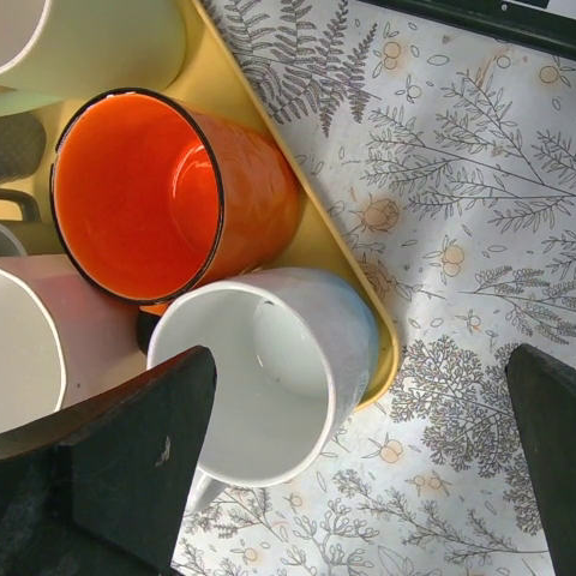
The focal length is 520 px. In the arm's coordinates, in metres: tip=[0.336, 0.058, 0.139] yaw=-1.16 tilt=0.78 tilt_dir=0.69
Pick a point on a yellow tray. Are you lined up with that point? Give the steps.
Yellow tray: at (211, 87)
Going straight down, the gripper lands at: (430, 294)
Error right in the picture ~ -0.123 m
Error up in the picture ~ 0.115 m
Picture right, in the arm's axes = (cos(yaw), sin(yaw)) = (cos(-1.16), sin(-1.16)) = (0.399, -0.917)
Picture up, in the arm's axes = (-sin(yaw), cos(yaw)) = (0.917, 0.399)
Move = error right * picture right + error up * picture up = -0.123 * (0.399, -0.917) + 0.115 * (0.917, 0.399) = (0.056, 0.159) m
Goal = tip + move = (0.336, 0.058) + (0.056, 0.159) = (0.392, 0.217) m
Length of the move = sqrt(0.056**2 + 0.159**2) = 0.169 m
Lined up (within 0.02 m)? 0.169 >= 0.02, so no
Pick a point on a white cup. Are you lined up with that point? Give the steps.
White cup: at (307, 372)
Going straight down, the gripper lands at: (430, 294)
Error right in the picture ~ -0.069 m
Error up in the picture ~ -0.045 m
Picture right, in the arm's axes = (cos(yaw), sin(yaw)) = (cos(-1.16), sin(-1.16)) = (0.399, -0.917)
Picture up, in the arm's axes = (-sin(yaw), cos(yaw)) = (0.917, 0.399)
Move = error right * picture right + error up * picture up = -0.069 * (0.399, -0.917) + (-0.045) * (0.917, 0.399) = (-0.069, 0.045) m
Goal = tip + move = (0.336, 0.058) + (-0.069, 0.045) = (0.267, 0.103) m
Length of the move = sqrt((-0.069)**2 + 0.045**2) = 0.082 m
Lined up (within 0.02 m)? 0.082 >= 0.02, so no
